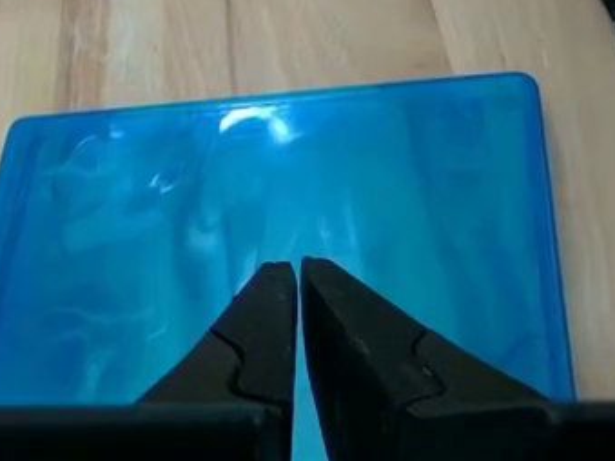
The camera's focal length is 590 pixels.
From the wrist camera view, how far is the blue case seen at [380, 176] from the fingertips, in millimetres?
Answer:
59
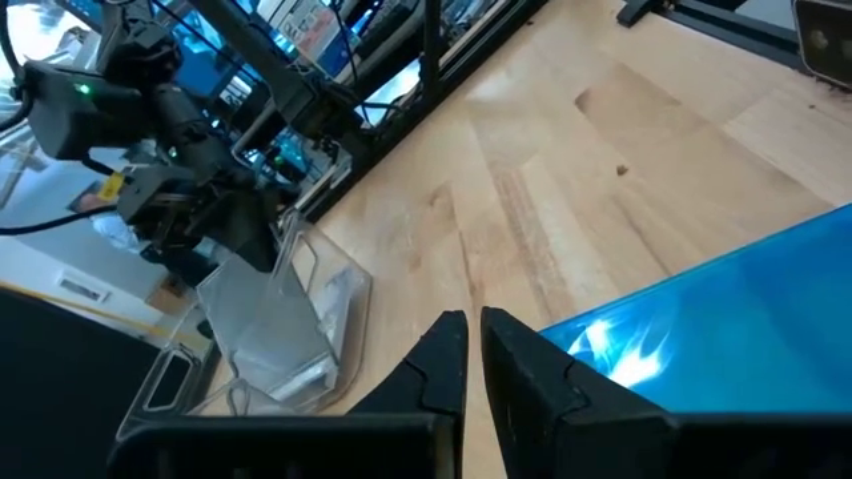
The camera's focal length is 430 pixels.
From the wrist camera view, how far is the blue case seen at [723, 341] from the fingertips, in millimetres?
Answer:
123
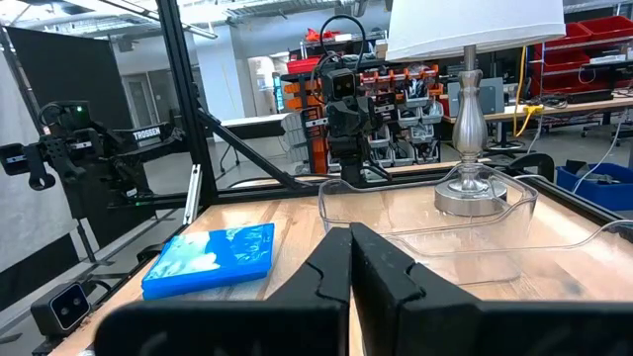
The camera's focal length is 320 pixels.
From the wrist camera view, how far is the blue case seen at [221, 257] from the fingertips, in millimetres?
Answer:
391
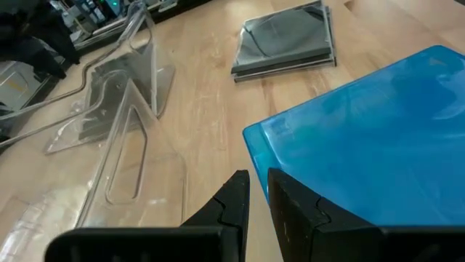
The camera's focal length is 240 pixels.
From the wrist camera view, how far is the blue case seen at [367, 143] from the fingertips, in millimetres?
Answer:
89
